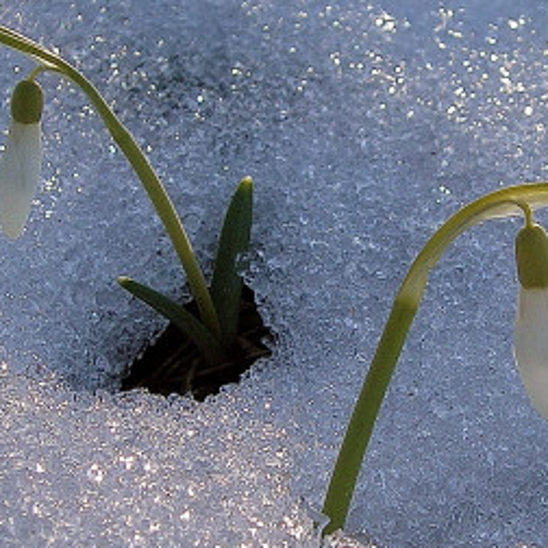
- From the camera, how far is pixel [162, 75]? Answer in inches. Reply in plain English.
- Pixel [162, 75] lies at roughly 16.1 in from the camera.
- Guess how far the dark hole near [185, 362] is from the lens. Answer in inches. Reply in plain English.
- Along the camera's viewing axis, the dark hole near [185, 362] is 14.8 in out.
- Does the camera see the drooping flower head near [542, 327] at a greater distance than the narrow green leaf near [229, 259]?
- no
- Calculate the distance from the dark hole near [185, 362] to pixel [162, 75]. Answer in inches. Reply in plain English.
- Pixel [162, 75] lies at a distance from the dark hole near [185, 362] of about 2.5 in.
